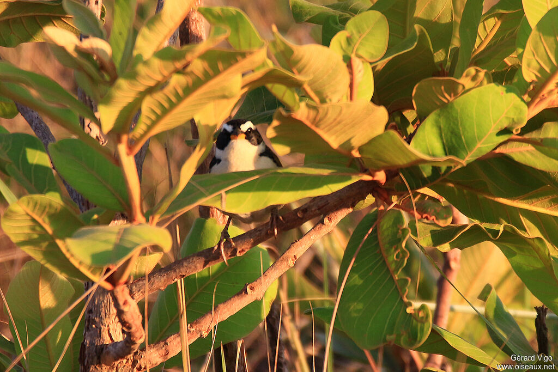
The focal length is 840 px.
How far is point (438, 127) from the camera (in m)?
0.673
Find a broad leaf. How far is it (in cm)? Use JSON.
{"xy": [258, 189], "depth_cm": 68.1}
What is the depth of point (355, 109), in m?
0.628
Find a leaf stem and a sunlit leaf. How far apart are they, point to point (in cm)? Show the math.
Leaf stem: pixel (131, 179), depth: about 61.1 cm
Sunlit leaf: pixel (380, 286), depth: about 73.2 cm
Offset across the image: about 21.7 cm
Depth offset = 73.2 - 61.1 = 12.1 cm
Straight-line distance = sqrt(offset across the image^2 + depth offset^2) = sqrt(21.7^2 + 12.1^2) = 24.8 cm
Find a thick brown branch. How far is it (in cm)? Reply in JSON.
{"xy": [250, 239], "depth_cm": 77.0}
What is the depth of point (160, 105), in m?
0.581
